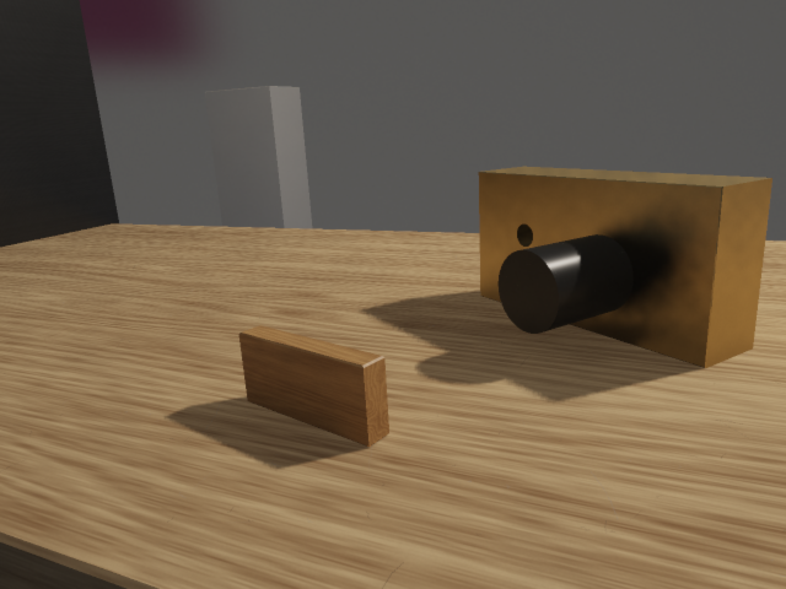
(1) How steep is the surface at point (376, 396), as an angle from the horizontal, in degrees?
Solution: 90 deg
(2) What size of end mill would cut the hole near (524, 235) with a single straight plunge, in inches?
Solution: 0.6 inches
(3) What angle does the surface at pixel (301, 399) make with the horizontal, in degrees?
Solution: 90 deg
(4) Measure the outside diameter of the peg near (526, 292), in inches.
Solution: 1.8 inches
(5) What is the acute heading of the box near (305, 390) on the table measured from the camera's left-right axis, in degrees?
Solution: 39 deg
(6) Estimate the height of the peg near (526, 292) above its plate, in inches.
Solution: 2.2 inches
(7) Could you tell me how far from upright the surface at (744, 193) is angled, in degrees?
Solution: 0 deg
